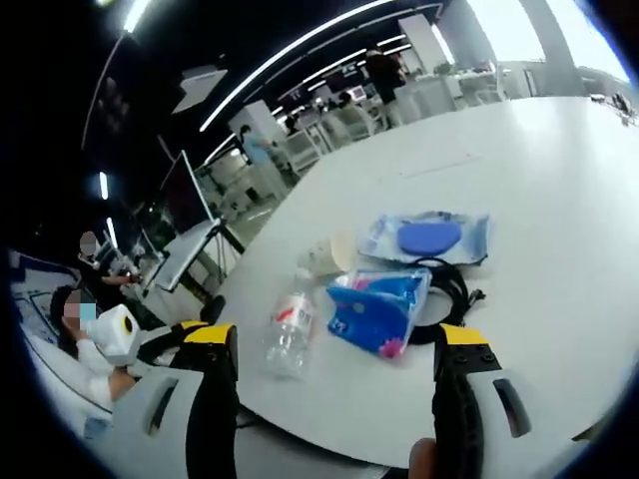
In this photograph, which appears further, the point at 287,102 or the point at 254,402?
the point at 287,102

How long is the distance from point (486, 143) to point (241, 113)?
5168 millimetres

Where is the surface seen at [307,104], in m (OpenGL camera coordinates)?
(-0.421, 2.195, -3.116)

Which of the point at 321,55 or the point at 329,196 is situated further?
the point at 321,55

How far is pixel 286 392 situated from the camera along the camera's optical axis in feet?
0.740

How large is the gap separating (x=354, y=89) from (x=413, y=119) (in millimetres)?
2049

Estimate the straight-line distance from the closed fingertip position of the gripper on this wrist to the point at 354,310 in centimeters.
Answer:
14.5

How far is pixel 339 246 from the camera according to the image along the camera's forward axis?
0.345 metres

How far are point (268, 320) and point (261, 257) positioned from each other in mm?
247

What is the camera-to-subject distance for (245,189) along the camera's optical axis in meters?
4.446

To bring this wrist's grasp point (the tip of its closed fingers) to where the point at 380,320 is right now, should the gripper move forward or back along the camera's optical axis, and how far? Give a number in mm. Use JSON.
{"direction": "forward", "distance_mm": 105}

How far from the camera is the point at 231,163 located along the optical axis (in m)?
4.433

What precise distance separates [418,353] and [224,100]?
5130 mm

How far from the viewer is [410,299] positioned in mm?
199

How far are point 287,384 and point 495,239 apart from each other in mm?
369

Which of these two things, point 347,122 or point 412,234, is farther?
point 347,122

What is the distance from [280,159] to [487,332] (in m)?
3.839

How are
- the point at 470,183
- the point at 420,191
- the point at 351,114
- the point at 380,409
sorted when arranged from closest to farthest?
the point at 380,409, the point at 470,183, the point at 420,191, the point at 351,114

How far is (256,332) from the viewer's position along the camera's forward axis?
349mm

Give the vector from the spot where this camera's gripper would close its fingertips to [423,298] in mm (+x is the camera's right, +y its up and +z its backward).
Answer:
(89, -16, -79)

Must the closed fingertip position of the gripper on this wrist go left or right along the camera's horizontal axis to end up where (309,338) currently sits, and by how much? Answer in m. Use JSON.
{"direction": "left", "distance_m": 0.045}

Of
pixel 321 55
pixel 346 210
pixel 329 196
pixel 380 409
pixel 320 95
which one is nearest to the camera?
pixel 380 409

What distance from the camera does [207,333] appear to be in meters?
0.085

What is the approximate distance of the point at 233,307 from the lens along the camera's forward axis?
450 millimetres

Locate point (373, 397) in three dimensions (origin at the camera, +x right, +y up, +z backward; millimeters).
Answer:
(47, -183, -178)

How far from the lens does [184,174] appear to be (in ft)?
1.664

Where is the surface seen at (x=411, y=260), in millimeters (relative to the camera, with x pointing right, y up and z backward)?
(113, -40, -283)
